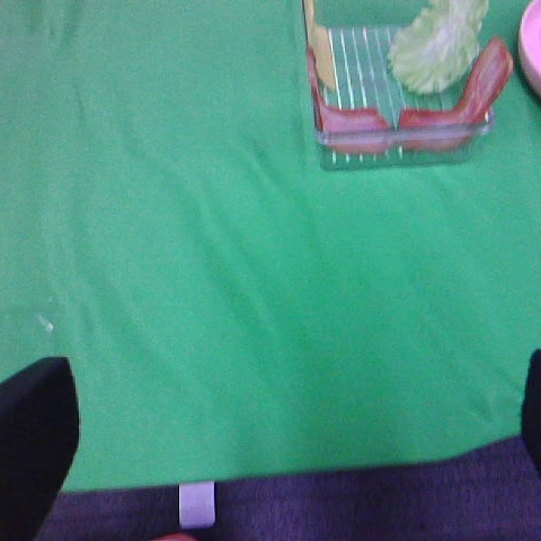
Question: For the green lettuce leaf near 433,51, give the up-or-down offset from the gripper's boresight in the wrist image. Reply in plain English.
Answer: Around 5.8 cm up, I think.

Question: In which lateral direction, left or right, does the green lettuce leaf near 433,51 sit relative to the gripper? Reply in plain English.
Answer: Confirmed: right.

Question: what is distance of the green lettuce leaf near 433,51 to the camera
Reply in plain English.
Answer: The green lettuce leaf near 433,51 sits about 47.0 cm away.

